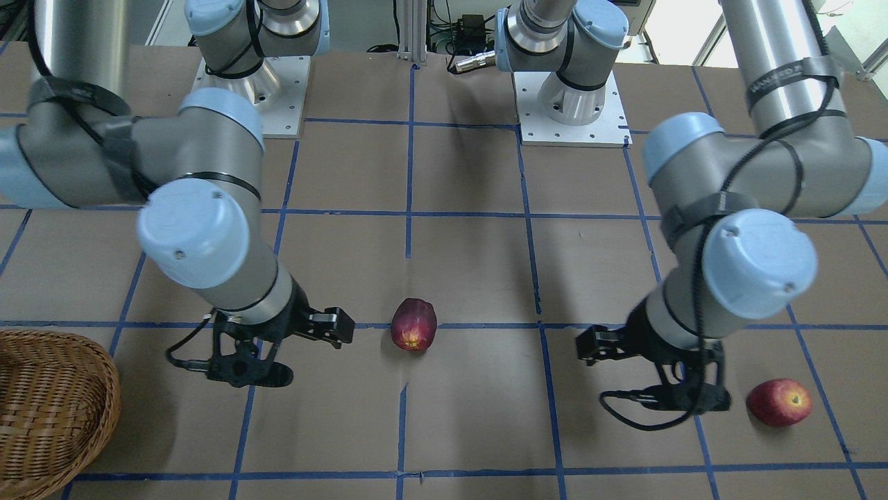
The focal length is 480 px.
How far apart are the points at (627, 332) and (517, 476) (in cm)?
33.6
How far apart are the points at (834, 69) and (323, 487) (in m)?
0.799
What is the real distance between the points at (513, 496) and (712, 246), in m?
0.514
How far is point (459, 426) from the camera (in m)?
0.772
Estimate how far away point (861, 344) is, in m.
0.872
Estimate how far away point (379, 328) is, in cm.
85.0
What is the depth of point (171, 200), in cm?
37.5
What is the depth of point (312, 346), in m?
0.828
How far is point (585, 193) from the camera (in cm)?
102.1
